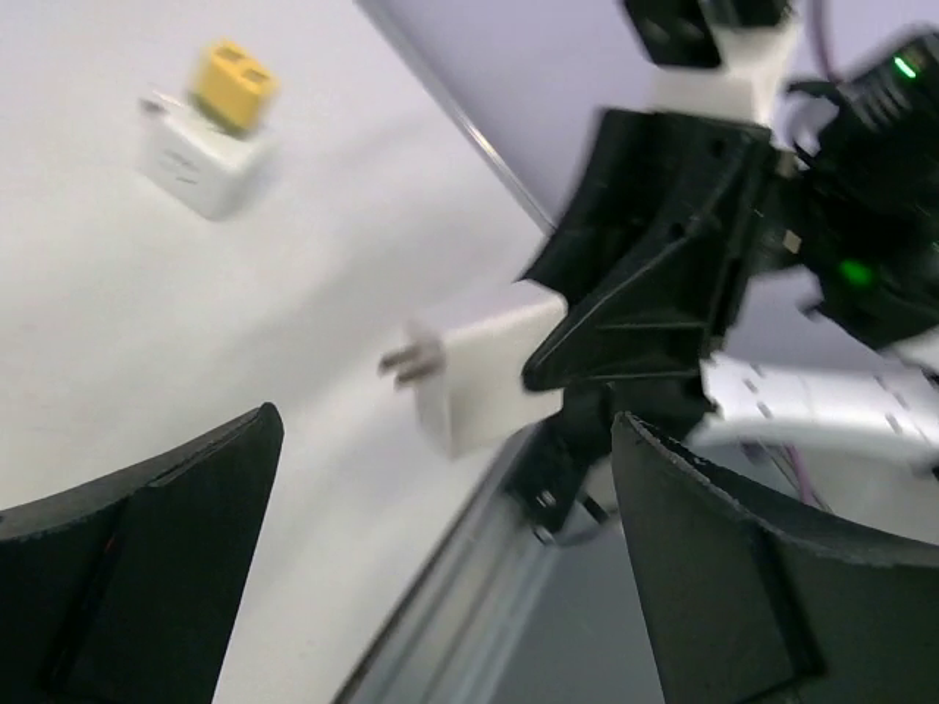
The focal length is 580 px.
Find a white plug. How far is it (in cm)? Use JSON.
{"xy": [461, 363], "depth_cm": 20.4}
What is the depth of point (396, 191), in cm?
55.7
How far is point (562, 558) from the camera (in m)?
0.50
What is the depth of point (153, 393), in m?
0.35
